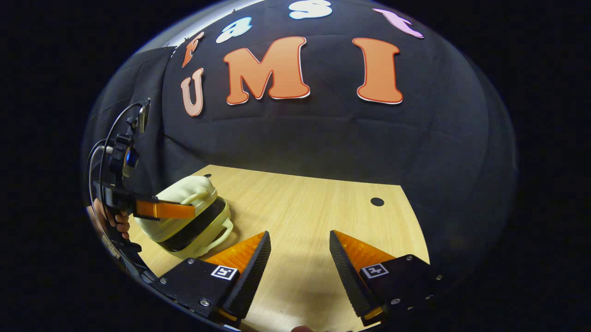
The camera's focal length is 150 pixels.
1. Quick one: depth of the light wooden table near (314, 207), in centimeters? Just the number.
48.3
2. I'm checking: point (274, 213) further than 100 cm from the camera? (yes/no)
No
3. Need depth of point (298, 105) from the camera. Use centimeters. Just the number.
45.4
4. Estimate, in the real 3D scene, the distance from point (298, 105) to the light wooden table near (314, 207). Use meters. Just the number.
0.391
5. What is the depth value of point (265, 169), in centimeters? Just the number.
69.5
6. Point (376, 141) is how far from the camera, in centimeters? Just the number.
45.0
